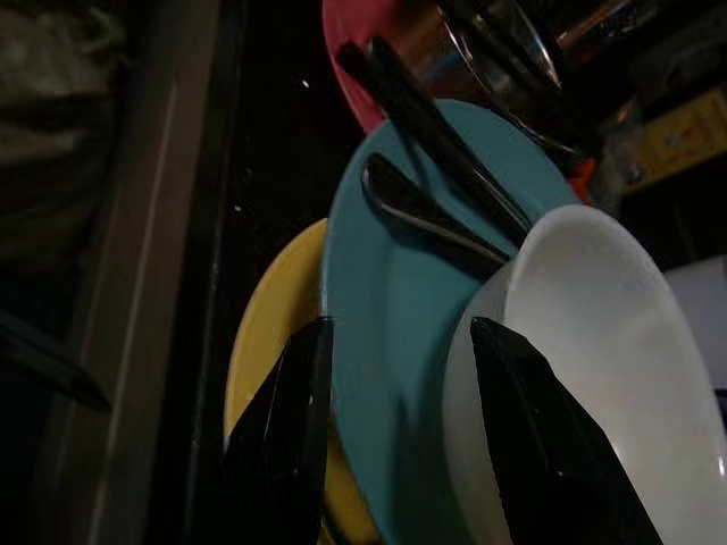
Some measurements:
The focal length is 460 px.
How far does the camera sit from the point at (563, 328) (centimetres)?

20.5 cm

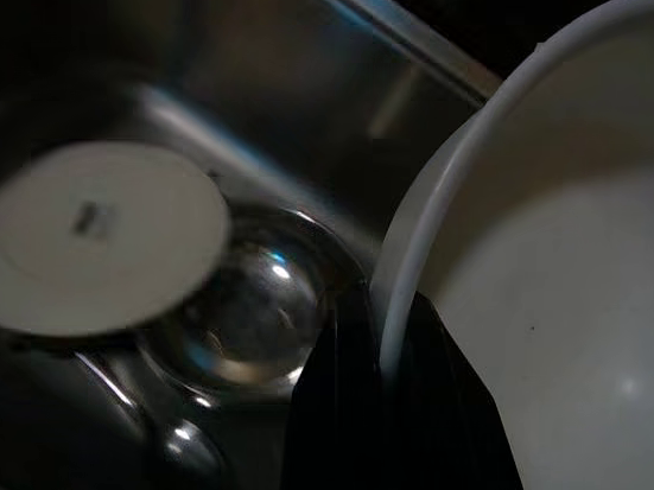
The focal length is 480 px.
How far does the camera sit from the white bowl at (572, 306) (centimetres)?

14.1 cm

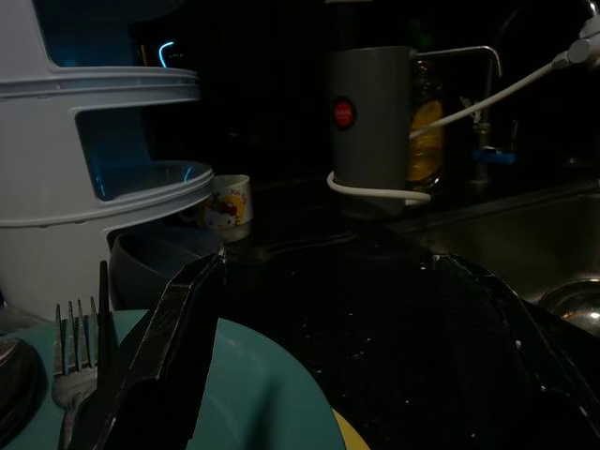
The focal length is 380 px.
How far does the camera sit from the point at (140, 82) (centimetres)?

32.9 cm

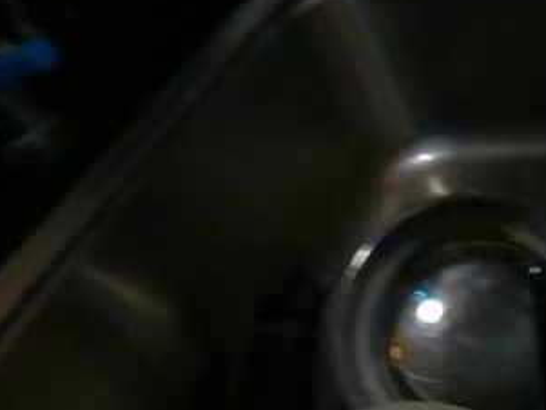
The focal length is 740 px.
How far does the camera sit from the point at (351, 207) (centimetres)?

54.7 cm

